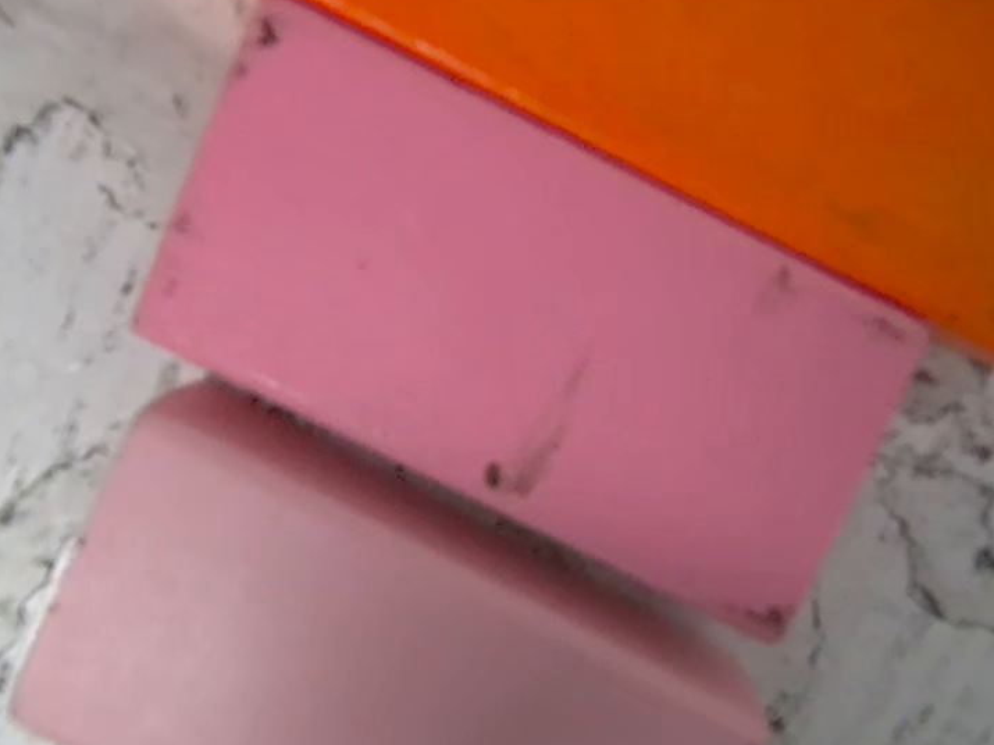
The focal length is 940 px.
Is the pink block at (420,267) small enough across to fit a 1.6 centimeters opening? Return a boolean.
False
